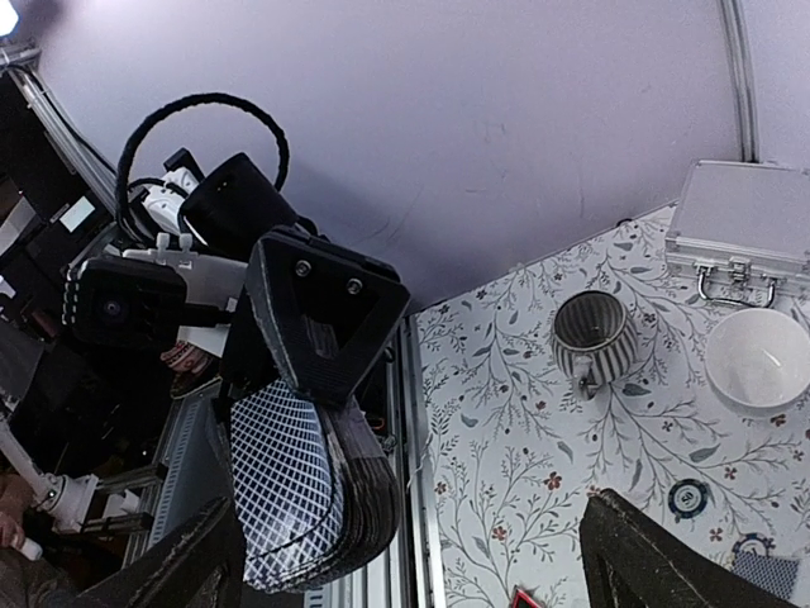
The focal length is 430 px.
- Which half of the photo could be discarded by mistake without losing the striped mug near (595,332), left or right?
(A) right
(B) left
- (B)
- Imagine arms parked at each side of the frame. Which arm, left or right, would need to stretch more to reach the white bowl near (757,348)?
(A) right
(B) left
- (B)
